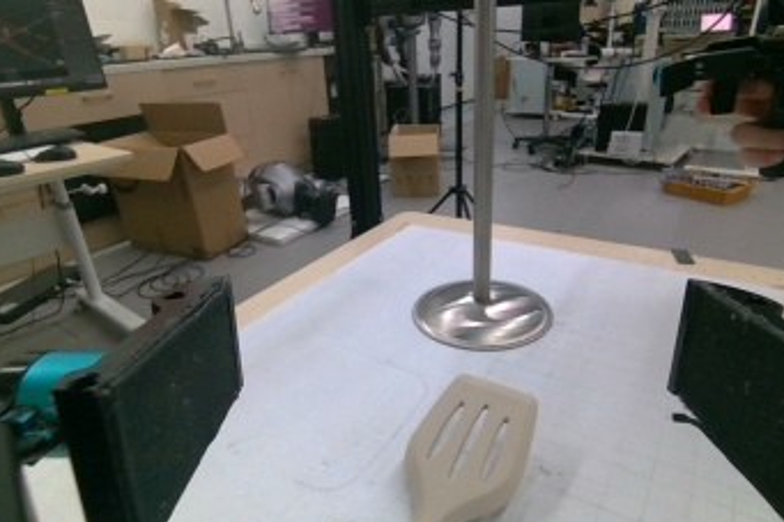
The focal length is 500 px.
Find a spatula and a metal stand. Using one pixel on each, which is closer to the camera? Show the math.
Spatula: at (467, 451), depth ≈ 34.3 cm
Metal stand: at (481, 316), depth ≈ 52.6 cm
Comparison: 34.3 < 52.6
Answer: spatula
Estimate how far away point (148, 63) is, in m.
2.494
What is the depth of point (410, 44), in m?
3.674
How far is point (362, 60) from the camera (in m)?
1.378
